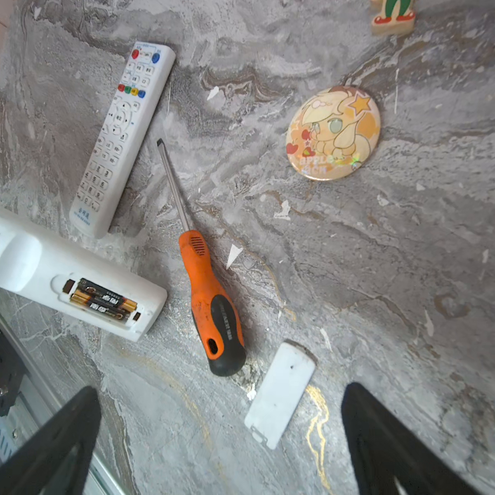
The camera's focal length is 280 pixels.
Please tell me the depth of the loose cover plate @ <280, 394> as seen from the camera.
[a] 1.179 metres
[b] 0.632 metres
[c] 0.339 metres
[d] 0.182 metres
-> [d]
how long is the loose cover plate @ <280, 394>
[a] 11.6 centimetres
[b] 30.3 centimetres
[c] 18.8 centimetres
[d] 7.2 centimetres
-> [d]
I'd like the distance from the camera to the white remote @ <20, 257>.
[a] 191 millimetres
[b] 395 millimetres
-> [a]
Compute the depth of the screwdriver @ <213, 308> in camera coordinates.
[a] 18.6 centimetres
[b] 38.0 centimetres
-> [a]
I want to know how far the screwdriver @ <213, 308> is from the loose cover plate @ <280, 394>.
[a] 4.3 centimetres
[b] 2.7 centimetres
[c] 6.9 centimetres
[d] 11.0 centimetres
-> [c]
